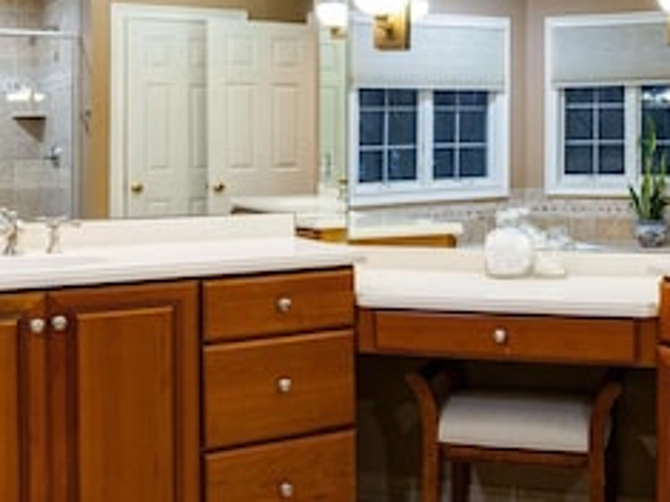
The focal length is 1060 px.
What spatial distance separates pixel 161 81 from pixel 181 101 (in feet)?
0.26

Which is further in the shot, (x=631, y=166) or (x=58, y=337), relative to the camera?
(x=631, y=166)

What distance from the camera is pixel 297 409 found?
9.22ft

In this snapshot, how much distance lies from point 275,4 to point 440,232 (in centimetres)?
85

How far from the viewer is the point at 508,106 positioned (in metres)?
3.09

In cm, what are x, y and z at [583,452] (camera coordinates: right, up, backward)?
(66, -53, -276)

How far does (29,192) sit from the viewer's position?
2.94 m

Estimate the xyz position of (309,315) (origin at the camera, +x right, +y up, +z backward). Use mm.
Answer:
(-59, -164, -2803)

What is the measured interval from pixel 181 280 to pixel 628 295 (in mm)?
1147

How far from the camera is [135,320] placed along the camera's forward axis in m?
2.59

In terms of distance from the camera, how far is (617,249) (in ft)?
10.0

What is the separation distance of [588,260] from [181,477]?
4.26 feet

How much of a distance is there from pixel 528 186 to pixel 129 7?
125cm

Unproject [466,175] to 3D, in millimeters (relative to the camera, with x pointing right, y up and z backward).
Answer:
(400, 230, -3162)

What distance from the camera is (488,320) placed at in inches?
109

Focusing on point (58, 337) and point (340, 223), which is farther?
point (340, 223)

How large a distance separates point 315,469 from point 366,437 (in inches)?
22.8

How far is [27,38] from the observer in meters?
2.89

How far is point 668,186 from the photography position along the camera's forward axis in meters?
2.97

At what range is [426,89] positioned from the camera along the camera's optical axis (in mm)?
3130

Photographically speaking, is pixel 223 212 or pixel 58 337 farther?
pixel 223 212
